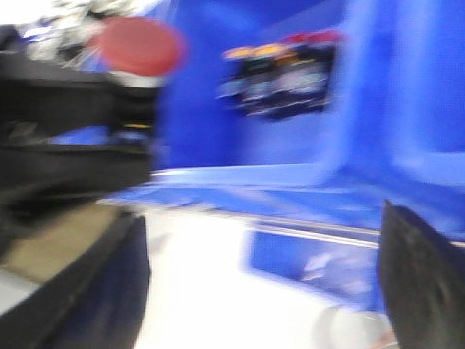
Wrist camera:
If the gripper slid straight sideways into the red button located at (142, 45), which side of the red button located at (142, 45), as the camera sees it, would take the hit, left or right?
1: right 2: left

1

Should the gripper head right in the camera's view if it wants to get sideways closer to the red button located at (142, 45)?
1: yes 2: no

2

